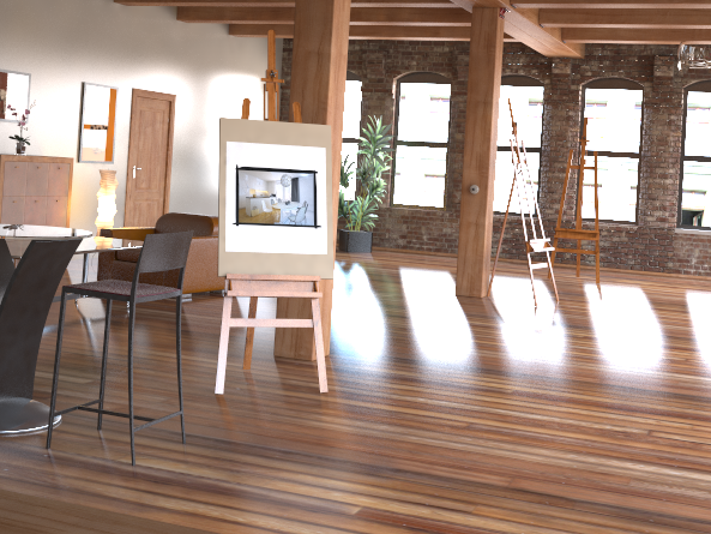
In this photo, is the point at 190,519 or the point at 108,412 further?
the point at 108,412

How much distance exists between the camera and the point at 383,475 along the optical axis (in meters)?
4.72

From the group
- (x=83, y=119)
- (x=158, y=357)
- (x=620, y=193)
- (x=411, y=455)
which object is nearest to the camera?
(x=411, y=455)

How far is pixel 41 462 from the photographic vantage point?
182 inches

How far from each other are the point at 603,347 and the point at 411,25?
718 cm

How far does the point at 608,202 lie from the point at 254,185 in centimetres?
1030

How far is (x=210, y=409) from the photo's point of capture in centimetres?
572

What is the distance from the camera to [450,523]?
4.16 m

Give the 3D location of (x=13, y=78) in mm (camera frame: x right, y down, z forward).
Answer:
(-3648, -2006, 11238)

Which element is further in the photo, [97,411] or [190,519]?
[97,411]

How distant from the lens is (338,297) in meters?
10.7

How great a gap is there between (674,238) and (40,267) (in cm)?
1178

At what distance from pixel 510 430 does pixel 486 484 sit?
101 centimetres

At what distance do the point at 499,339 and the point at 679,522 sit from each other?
4344mm

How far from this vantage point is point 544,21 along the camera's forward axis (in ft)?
40.3

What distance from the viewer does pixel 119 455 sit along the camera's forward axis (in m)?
4.80

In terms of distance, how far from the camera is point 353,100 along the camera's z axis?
671 inches

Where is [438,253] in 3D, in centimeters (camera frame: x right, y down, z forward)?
(128, -21, 1648)

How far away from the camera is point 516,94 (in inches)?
632

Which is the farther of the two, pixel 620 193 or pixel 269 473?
pixel 620 193

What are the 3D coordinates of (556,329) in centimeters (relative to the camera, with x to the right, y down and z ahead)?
(176, 54, 937)

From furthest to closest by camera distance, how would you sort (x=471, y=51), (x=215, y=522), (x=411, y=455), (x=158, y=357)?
(x=471, y=51), (x=158, y=357), (x=411, y=455), (x=215, y=522)

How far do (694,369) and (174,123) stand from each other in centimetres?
862
